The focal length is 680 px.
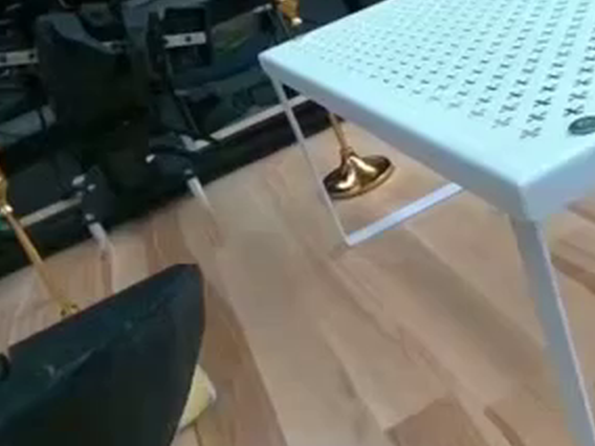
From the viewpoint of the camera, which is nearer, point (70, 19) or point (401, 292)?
point (401, 292)

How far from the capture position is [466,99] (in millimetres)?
233

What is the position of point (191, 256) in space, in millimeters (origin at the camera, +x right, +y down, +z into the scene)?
(-88, 28, 605)

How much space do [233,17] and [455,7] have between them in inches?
9.57

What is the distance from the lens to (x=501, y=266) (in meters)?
0.411

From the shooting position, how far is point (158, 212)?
2.415ft

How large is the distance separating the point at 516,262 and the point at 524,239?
238 millimetres

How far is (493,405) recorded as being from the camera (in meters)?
0.319

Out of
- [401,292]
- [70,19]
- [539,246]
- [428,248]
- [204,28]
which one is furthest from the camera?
[204,28]

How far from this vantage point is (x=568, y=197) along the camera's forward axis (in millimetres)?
170

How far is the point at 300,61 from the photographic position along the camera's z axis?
0.382m

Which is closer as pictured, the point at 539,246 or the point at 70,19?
the point at 539,246

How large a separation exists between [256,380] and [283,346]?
0.029 m

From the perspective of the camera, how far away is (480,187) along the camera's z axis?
0.619 ft

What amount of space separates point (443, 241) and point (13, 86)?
1.185 ft

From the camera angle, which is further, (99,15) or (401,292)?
(99,15)

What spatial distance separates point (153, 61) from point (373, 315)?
294 mm

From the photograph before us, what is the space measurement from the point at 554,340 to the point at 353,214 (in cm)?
36.0

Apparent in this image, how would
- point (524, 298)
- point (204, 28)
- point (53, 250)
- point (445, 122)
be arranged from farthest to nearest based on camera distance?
point (53, 250)
point (204, 28)
point (524, 298)
point (445, 122)

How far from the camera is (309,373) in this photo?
39.6cm

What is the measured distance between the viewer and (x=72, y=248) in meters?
0.739

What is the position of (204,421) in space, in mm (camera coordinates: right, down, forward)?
(-50, 111, 398)

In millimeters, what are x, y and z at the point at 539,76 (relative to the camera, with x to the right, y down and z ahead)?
(85, -51, 227)
